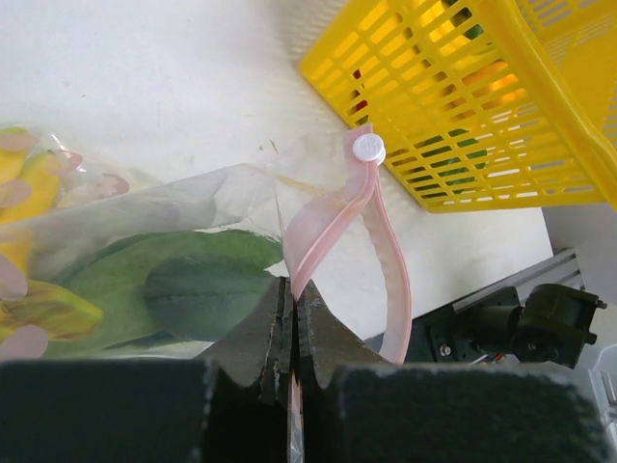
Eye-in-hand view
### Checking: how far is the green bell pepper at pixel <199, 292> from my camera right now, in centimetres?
28.6

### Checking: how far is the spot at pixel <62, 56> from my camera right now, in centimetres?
34.8

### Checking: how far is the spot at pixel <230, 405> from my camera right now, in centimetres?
4.3

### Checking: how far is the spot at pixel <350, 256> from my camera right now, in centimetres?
48.1

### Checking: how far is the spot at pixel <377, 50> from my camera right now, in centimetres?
37.9

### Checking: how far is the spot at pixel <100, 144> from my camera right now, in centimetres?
35.4

